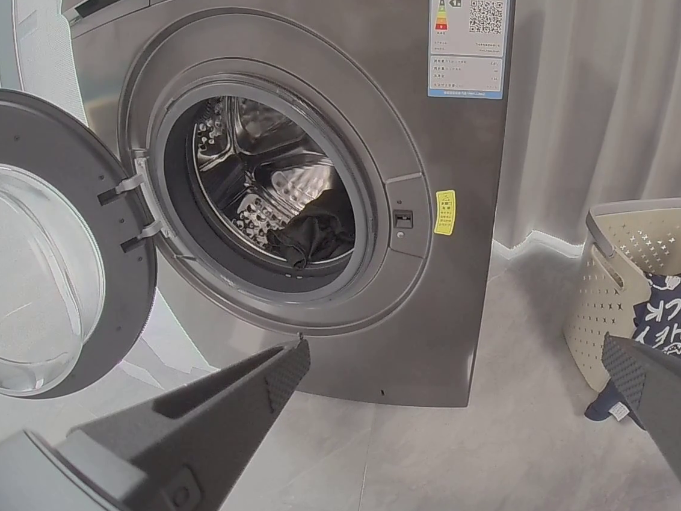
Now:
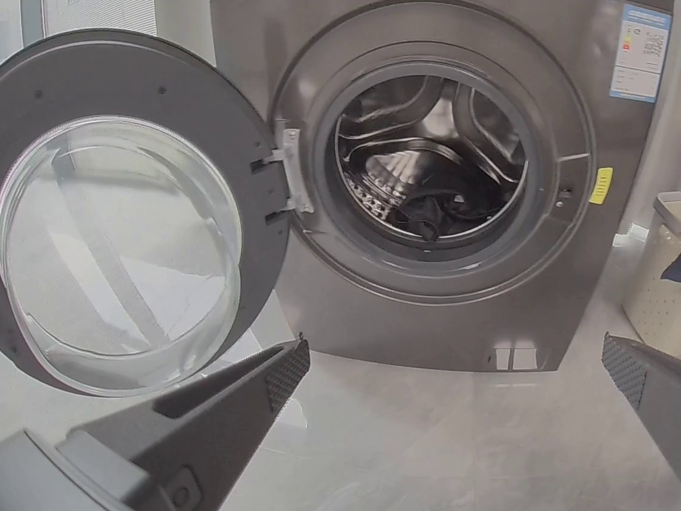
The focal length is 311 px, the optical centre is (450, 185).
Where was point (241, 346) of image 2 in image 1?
[164, 361]
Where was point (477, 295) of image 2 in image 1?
[343, 328]
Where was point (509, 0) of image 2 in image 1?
out of view
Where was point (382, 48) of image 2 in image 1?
[186, 72]
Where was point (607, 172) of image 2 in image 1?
[449, 196]
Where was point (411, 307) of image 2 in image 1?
[285, 335]
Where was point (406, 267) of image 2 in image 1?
[266, 296]
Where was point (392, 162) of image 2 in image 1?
[291, 178]
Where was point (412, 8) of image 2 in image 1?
[200, 25]
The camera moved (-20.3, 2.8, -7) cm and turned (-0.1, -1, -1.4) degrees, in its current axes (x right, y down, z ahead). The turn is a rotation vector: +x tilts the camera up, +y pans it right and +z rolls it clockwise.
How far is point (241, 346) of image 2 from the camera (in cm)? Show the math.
In image 1: (164, 361)
Lens distortion: too large to triangulate
Depth by eye ≈ 61.2 cm
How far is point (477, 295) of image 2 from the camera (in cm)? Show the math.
In image 1: (343, 328)
Lens distortion: too large to triangulate
Depth by eye ≈ 50.0 cm
